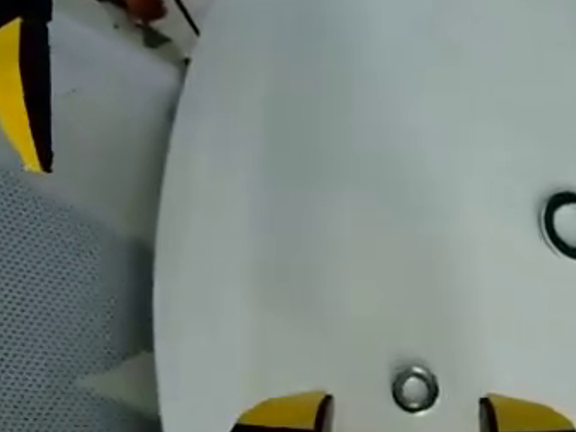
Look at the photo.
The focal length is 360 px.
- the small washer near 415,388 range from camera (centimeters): 11.9
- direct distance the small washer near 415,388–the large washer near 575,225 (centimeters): 9.9
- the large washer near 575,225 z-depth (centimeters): 12.1
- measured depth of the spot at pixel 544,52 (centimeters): 16.1
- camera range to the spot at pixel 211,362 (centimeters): 14.9
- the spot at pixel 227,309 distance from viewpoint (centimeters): 15.7
